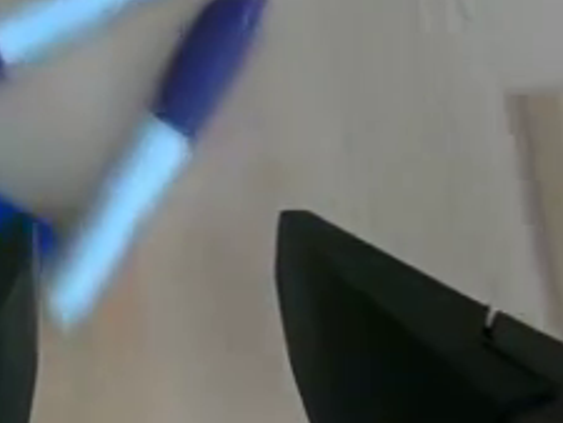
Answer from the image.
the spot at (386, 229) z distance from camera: 193 mm
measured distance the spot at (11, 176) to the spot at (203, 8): 62 mm
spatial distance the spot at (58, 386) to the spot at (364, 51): 106 mm
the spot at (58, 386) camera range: 193 mm
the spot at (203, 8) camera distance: 190 mm
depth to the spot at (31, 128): 192 mm
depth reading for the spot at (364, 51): 193 mm
